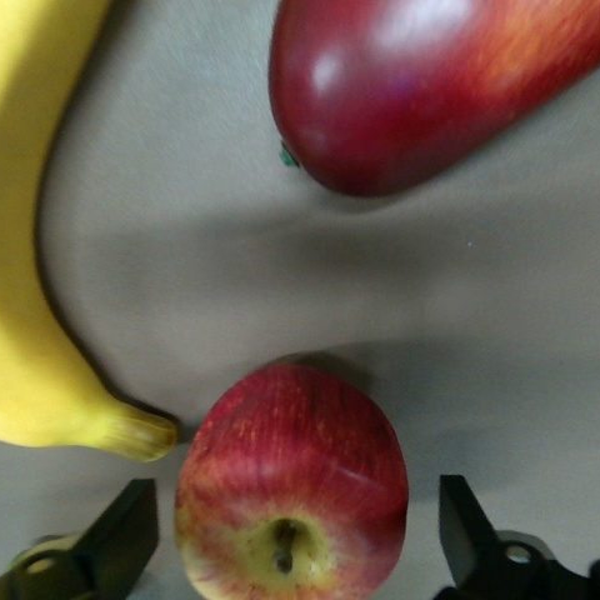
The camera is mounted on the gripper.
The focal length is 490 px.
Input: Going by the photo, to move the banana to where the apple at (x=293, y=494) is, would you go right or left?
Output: Right.
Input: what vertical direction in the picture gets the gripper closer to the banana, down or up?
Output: Up.
